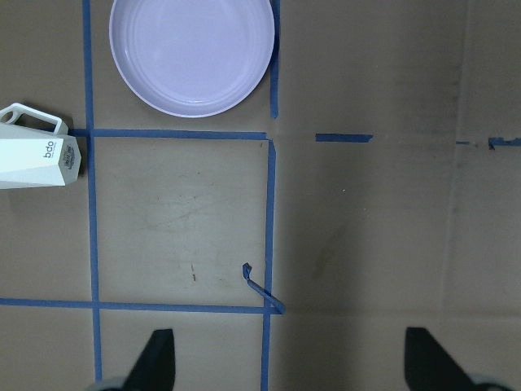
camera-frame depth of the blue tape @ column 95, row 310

20.9 inches.

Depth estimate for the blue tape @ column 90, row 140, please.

19.7 inches.

